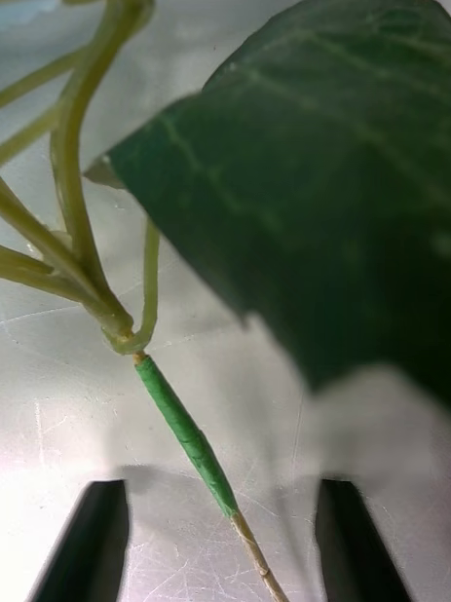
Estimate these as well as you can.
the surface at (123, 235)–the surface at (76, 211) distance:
1.1 cm
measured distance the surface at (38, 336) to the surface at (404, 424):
9.5 cm
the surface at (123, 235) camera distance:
8.5 cm
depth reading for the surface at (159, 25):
7.1 cm
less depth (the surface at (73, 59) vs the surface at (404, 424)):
the surface at (73, 59)
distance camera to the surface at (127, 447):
10.5 cm
